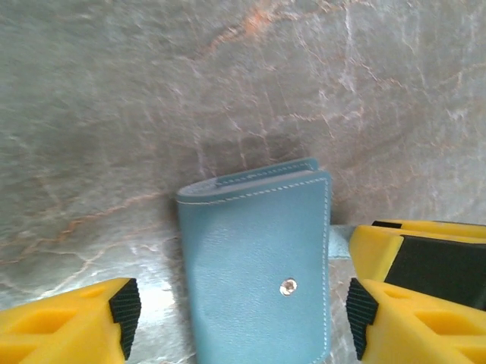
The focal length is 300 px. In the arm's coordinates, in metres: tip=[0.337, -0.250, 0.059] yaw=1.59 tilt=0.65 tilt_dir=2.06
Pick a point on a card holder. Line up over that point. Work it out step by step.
Card holder: pixel (258, 265)
Spot straight below the gripper: (201, 260)
Offset right in the image ≈ 0.025 m
Offset up in the image ≈ -0.007 m
Image right, in the arm's axes = (cos(yaw), sin(yaw)) = (cos(1.59), sin(1.59)) = (-0.019, 1.000)
Image up, in the arm's axes = (-sin(yaw), cos(yaw)) = (-1.000, -0.019)
Move = offset right · image right + offset up · image up = 0.025 · (-0.019, 1.000) + (-0.007) · (-1.000, -0.019) = (0.007, 0.025) m
New position = tip + move = (0.337, -0.250) + (0.007, 0.025) = (0.344, -0.225) m
Length of the move = √(0.007² + 0.025²) = 0.026 m
Lined up before the move (within 0.02 m)? 0.026 ≥ 0.02, so no
